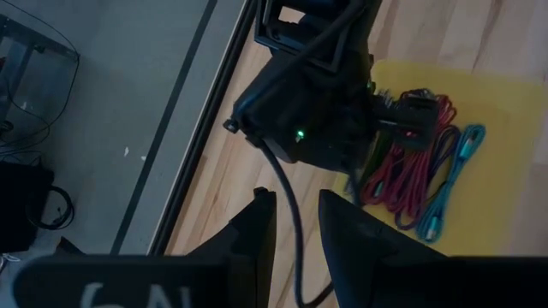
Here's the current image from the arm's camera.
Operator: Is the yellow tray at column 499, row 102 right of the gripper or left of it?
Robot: Going by the photo, right.
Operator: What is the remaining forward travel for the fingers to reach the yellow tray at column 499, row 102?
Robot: 10.7 in or so.
